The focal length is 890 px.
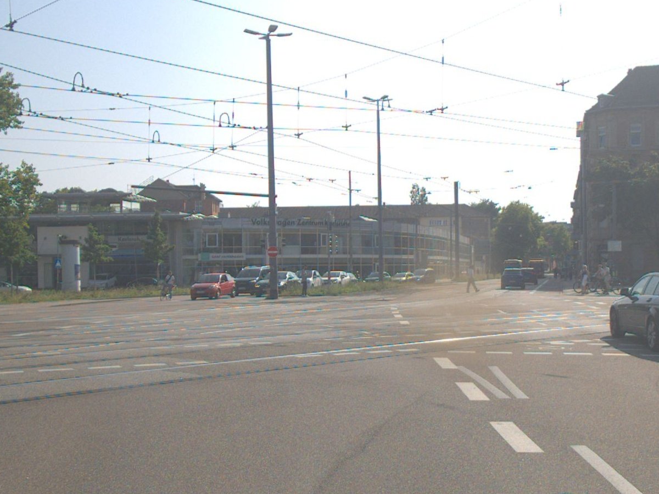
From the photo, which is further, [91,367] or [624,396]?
[91,367]

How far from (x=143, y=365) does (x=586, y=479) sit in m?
9.14

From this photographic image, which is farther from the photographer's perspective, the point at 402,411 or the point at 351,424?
the point at 402,411

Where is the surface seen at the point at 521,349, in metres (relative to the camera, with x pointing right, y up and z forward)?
(3.57, -1.81, 16.28)

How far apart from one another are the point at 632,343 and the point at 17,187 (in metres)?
61.3

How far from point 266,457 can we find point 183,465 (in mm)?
702

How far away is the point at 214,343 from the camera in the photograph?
18653mm

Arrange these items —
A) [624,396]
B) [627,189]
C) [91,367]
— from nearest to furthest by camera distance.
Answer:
[624,396] < [91,367] < [627,189]

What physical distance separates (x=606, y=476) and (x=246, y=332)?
15.4m

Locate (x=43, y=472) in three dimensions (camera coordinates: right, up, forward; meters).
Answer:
(-2.21, -1.66, 6.89)

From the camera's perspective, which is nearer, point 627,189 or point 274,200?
point 274,200

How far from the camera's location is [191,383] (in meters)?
12.0

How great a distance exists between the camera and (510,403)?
1040cm

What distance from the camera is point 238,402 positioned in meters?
10.4

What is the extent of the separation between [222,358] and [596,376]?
634 cm

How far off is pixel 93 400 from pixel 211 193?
38983 millimetres

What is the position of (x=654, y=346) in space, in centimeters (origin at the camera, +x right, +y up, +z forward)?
(628, -182, 1694)

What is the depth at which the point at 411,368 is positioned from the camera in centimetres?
1340

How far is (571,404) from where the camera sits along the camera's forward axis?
10.3 metres

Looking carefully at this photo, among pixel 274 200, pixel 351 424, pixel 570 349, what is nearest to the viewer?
pixel 351 424

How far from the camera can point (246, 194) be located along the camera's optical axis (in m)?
48.3

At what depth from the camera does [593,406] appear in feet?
33.0

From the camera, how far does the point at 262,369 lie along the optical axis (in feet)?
44.3
